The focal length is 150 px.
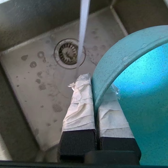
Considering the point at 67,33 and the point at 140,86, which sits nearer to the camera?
the point at 140,86

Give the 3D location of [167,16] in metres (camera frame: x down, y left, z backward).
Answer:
(-0.178, -0.220, -0.411)

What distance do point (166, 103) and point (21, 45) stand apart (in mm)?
496

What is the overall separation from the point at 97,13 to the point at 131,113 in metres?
0.515

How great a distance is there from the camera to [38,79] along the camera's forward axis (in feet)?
1.723

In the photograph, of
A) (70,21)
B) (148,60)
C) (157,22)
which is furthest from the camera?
(70,21)

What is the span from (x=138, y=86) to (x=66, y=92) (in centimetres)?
38.3

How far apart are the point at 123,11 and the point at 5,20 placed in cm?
39.8

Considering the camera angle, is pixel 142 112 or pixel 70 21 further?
pixel 70 21

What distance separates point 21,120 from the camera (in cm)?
45.9

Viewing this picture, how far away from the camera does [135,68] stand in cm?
16.5

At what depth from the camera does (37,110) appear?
1.670ft

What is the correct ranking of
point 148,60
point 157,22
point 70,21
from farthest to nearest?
point 70,21
point 157,22
point 148,60

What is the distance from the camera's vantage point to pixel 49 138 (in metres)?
0.505

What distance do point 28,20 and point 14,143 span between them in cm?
34.3

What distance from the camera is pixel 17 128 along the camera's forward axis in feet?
1.314

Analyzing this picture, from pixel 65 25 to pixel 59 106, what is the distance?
294 mm

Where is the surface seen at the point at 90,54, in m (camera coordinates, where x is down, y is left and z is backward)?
(-0.112, -0.022, -0.571)

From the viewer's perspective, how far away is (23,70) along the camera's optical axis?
1.701 feet

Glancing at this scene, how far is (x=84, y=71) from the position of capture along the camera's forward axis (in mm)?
557

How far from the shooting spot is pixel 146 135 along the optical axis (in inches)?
6.93

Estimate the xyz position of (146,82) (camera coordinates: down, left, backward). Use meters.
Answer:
(-0.001, -0.070, -0.175)

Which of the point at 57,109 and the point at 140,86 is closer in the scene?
the point at 140,86
